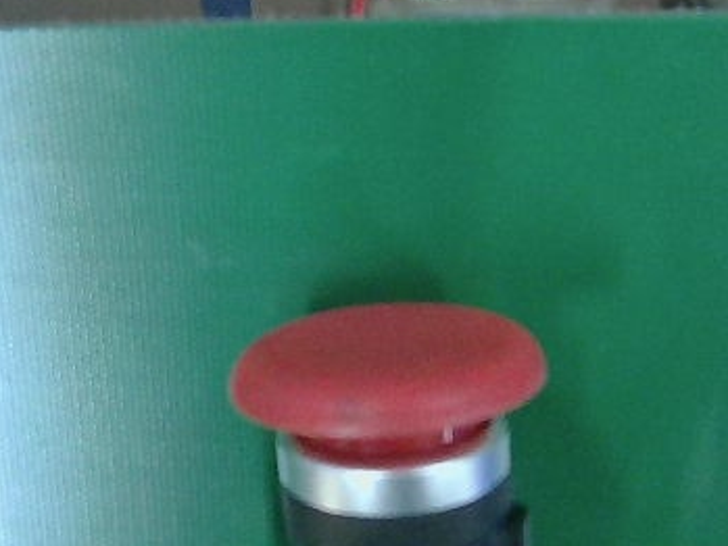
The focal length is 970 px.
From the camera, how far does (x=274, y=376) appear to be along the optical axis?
0.122 m

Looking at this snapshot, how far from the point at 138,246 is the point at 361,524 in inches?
2.09

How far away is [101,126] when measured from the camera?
0.456 feet

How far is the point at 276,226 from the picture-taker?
0.141 metres

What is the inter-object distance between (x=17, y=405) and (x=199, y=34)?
0.205ft

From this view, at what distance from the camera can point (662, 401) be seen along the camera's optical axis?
146 mm

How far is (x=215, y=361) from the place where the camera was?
0.145 meters

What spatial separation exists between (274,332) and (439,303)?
0.026 metres

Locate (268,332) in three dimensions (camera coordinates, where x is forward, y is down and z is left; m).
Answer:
(0.144, 0.009, 0.014)

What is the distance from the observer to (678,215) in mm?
140

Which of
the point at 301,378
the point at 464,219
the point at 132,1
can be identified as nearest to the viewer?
the point at 301,378

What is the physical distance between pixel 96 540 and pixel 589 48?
0.104 m

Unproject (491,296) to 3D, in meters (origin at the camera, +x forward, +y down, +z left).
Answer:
(0.143, 0.004, -0.019)

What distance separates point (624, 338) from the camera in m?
0.144

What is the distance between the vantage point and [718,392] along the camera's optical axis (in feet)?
0.476

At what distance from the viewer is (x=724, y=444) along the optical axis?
0.481 feet

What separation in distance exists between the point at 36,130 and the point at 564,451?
91 mm

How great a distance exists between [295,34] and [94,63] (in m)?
0.028

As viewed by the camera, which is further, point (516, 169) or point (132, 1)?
point (132, 1)

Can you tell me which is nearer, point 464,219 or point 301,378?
point 301,378

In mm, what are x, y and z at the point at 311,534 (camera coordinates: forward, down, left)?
(126, 34, 7)

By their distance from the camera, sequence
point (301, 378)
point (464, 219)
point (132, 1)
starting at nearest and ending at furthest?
point (301, 378) → point (464, 219) → point (132, 1)
